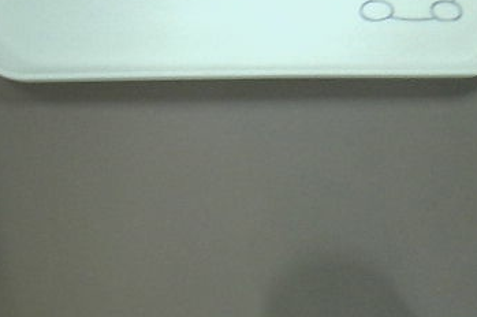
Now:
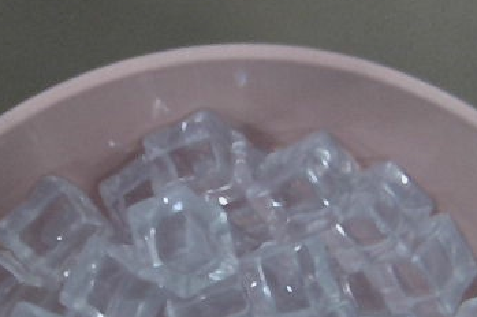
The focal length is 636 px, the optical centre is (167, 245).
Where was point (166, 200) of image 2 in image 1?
out of view
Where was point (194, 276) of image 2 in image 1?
out of view
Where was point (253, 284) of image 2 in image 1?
out of view
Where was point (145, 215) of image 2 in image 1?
out of view
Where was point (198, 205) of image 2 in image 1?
out of view
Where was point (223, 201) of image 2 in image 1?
out of view
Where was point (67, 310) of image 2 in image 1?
out of view
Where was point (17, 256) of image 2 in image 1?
out of view
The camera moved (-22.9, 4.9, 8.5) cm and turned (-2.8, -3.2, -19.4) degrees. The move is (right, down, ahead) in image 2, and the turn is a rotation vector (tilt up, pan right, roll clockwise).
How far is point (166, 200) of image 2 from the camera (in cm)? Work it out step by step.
Same point in image 1: out of view, so can't triangulate
Estimated depth ≈ 18.6 cm
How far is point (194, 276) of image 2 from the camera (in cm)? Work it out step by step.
Same point in image 1: out of view, so can't triangulate
Estimated depth ≈ 19.1 cm
